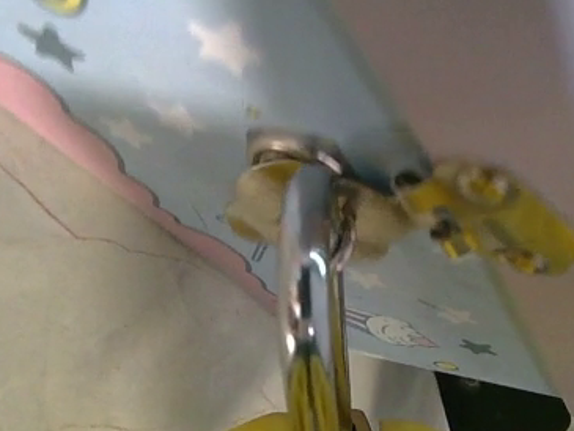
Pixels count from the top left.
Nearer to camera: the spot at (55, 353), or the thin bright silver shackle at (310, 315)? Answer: thin bright silver shackle at (310, 315)
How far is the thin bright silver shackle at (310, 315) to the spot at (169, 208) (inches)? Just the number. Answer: 1.8
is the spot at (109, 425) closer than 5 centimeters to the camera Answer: no
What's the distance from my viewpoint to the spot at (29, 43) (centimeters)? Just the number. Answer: 7.0
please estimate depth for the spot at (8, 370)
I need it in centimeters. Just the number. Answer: 8.9
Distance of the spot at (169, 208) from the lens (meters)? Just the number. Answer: 0.100
